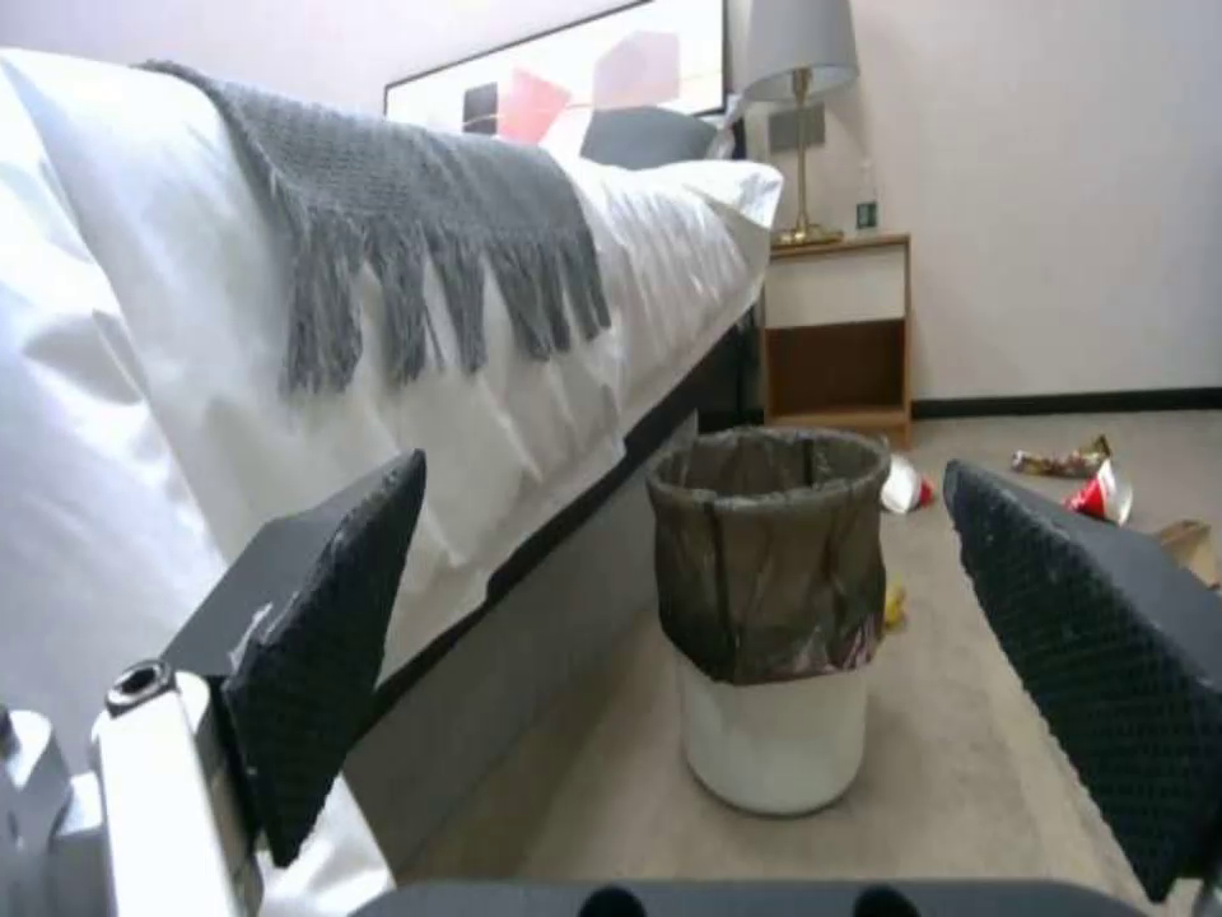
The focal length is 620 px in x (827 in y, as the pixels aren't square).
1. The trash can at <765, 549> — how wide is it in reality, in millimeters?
around 209 mm
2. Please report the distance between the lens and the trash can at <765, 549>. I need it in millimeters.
around 548 mm
